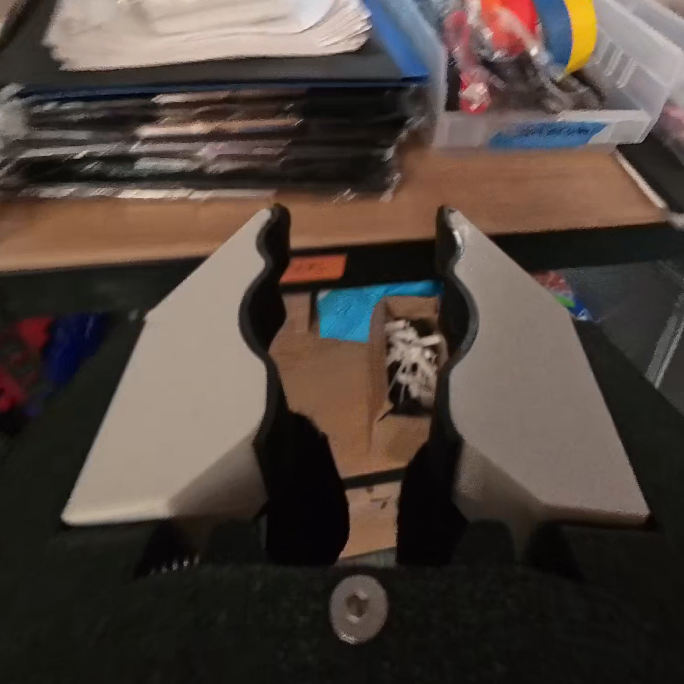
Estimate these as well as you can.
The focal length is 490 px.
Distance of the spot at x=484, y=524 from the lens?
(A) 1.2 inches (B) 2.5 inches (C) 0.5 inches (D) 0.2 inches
B

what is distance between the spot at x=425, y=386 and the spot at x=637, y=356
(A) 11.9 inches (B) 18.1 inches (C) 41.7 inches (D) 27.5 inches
B

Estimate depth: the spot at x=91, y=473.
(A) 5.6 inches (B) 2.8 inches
B

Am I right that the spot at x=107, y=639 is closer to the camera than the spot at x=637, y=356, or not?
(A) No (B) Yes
B

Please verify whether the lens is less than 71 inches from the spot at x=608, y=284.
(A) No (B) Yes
B

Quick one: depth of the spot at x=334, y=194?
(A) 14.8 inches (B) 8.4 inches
A

